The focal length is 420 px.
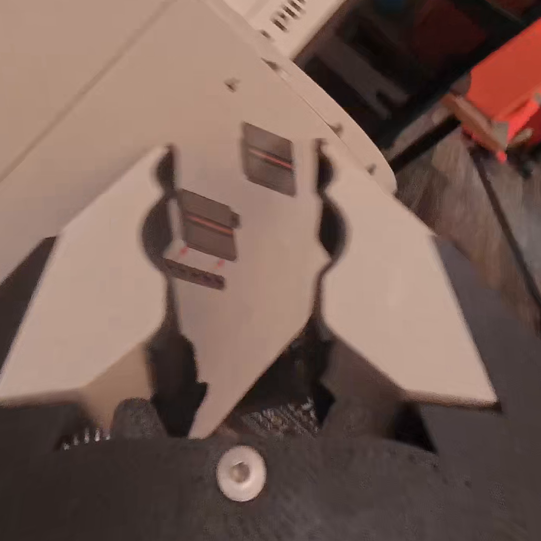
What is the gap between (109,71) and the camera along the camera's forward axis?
0.134m

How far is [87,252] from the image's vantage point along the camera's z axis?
0.085 meters

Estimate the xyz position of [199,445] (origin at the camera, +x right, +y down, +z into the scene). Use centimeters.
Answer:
(-0.9, 2.0, 5.7)

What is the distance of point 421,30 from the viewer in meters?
0.804

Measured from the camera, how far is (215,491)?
5.4 centimetres

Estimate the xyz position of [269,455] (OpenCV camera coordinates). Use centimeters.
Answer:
(-0.1, 2.1, 5.7)

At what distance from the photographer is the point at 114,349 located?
7.0 cm

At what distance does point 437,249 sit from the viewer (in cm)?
9.1

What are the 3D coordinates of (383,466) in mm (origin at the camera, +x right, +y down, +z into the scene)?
(13, 22, 57)

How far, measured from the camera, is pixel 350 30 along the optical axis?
898 millimetres

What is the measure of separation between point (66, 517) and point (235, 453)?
2.0cm

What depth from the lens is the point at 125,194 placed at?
0.100 meters

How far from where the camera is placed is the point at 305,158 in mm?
160
